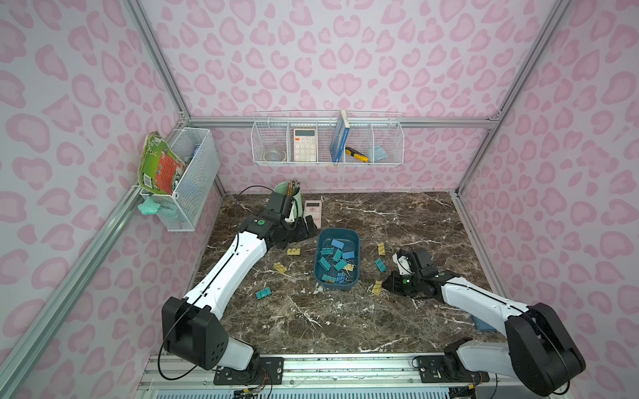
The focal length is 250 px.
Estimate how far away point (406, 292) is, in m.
0.779
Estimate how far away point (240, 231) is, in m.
0.553
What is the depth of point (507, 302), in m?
0.495
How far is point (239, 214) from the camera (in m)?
1.152
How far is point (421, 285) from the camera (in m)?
0.671
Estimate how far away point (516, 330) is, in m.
0.425
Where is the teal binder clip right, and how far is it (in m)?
(382, 267), 0.959 m
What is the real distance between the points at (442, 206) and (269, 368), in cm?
96.9
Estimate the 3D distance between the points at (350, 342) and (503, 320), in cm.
47.6
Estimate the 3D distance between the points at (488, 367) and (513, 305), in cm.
18.3
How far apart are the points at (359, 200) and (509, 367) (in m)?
0.828
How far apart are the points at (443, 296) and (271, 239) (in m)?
0.446
